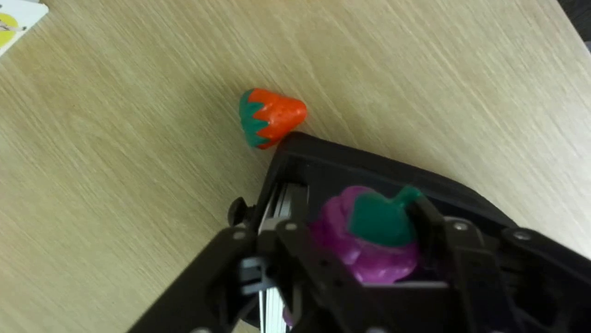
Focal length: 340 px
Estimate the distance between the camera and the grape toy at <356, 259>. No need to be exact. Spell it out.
thirteen centimetres

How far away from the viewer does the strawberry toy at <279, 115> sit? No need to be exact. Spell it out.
twenty-four centimetres

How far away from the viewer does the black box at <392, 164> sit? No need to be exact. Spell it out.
twenty-six centimetres

